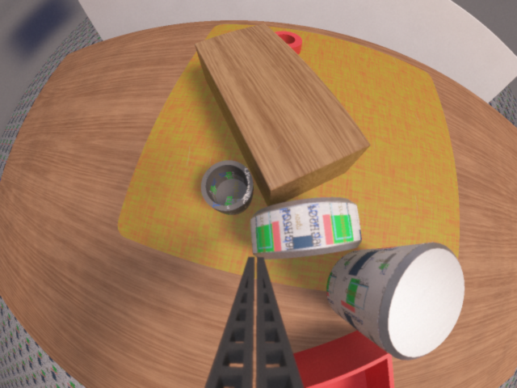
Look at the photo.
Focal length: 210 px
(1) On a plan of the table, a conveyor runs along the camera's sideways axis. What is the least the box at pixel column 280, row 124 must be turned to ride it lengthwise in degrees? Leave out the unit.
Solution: 65
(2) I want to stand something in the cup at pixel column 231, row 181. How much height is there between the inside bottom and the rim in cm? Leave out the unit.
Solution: 3
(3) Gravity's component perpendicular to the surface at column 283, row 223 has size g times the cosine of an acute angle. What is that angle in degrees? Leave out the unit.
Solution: 28
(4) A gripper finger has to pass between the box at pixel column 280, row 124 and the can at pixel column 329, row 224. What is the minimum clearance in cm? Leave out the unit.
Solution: 1
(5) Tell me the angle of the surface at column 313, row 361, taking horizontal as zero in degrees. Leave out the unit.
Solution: 90
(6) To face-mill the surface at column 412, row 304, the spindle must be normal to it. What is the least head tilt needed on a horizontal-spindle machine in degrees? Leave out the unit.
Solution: 90
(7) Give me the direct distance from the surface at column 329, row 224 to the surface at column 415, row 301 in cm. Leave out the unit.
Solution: 7
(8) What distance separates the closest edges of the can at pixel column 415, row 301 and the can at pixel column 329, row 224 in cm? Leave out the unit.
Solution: 1
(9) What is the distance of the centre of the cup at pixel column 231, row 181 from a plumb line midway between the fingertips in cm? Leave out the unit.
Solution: 7
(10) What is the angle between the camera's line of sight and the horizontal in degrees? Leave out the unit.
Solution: 74
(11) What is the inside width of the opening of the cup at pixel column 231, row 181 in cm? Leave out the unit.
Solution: 4
